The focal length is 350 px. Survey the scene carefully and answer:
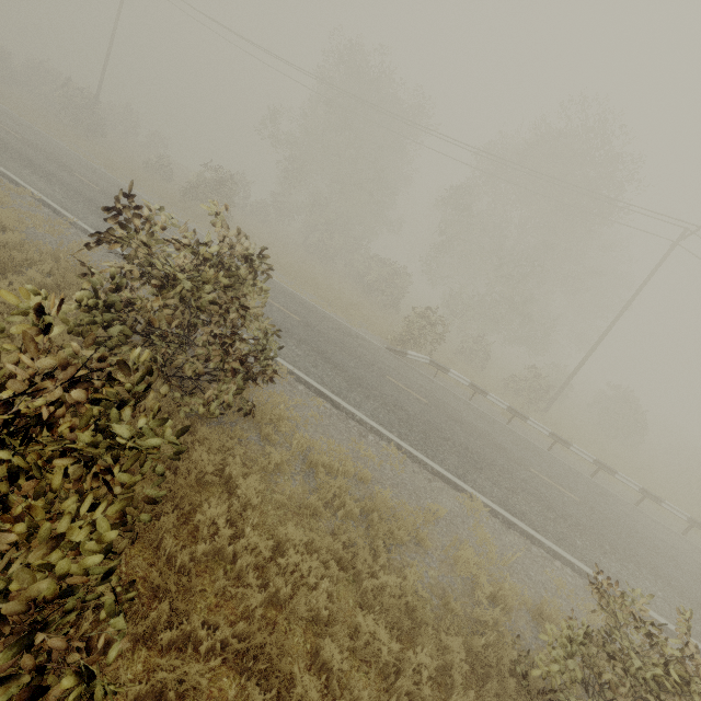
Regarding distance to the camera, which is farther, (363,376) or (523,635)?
(363,376)

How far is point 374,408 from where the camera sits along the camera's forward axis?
10461 millimetres

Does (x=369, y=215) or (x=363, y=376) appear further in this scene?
(x=369, y=215)

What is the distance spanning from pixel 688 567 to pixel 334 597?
517 inches

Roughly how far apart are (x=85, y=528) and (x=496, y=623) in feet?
22.2

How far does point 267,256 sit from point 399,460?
19.5ft

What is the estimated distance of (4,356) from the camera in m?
5.32

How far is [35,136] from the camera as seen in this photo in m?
19.4

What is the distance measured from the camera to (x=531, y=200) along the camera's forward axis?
2647 cm

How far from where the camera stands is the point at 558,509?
10391 mm

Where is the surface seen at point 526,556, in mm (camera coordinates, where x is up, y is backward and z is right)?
(-4745, -8055, 4040)

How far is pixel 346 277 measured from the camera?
30031 mm

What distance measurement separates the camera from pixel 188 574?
4453mm

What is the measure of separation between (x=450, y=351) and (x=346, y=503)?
60.1 feet

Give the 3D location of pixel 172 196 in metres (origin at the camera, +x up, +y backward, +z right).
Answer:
(9.71, -22.12, -11.24)

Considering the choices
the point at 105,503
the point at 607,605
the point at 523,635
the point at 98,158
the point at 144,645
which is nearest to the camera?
the point at 105,503

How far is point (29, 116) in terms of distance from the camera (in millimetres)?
24141

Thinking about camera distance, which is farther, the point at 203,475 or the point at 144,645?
the point at 203,475

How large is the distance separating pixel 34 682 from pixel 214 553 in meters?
2.89

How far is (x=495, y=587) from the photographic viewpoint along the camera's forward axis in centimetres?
634

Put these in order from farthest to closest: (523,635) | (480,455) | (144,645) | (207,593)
1. (480,455)
2. (523,635)
3. (207,593)
4. (144,645)
